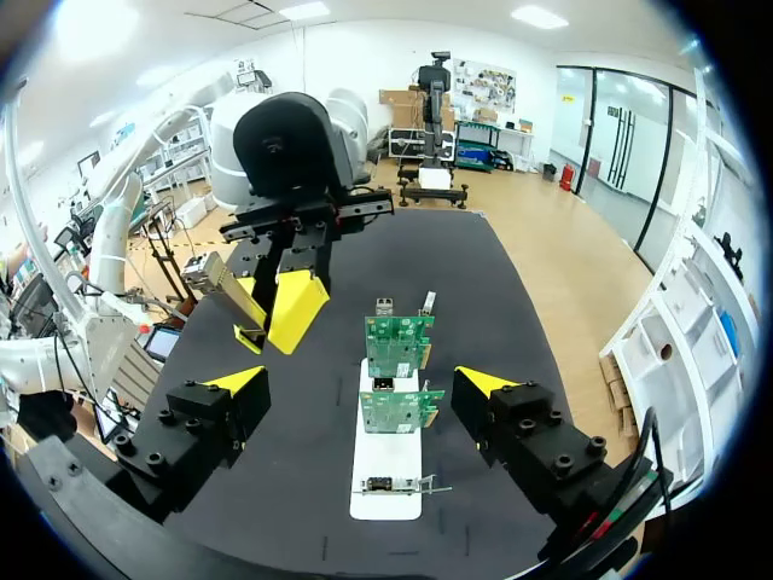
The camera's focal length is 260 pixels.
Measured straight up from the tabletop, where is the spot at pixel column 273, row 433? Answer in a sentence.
It's 0.0 centimetres up.

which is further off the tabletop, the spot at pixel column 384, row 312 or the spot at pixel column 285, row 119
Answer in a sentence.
The spot at pixel column 285, row 119 is higher.

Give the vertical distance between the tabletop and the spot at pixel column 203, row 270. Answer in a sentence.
It's 28.2 centimetres up.

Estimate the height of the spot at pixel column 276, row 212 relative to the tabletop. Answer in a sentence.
Its height is 25.4 centimetres.

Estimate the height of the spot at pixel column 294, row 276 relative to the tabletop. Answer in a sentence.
Its height is 24.8 centimetres.

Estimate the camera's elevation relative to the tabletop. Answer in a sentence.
It's 32.6 centimetres up.

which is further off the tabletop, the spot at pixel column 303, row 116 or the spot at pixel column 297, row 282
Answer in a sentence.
It's the spot at pixel column 303, row 116.

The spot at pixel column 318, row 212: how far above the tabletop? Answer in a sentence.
Its height is 25.7 centimetres.

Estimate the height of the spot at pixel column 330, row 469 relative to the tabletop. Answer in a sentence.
Its height is 0.0 centimetres.

